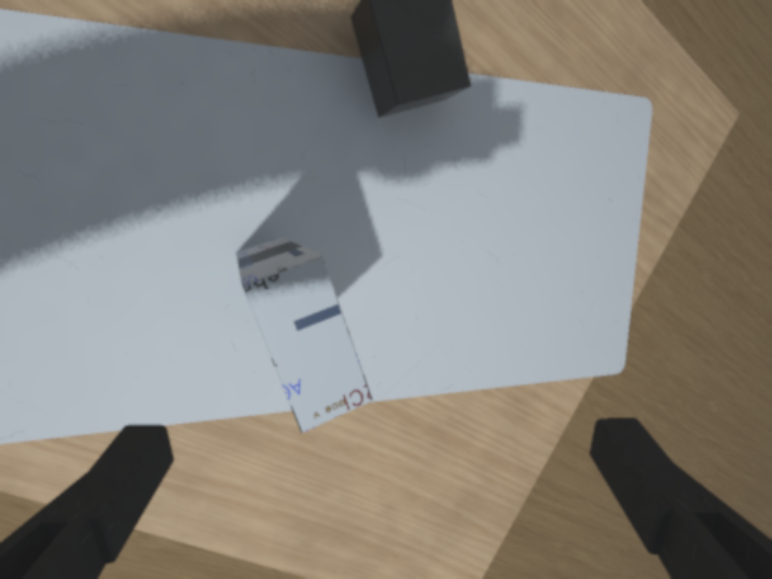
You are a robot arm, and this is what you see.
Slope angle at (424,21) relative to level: 0°
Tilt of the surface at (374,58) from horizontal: 90°
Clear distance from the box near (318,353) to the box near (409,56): 0.124 meters
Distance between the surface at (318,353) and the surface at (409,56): 0.233 meters
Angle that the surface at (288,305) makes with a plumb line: 90°
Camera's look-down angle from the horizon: 69°
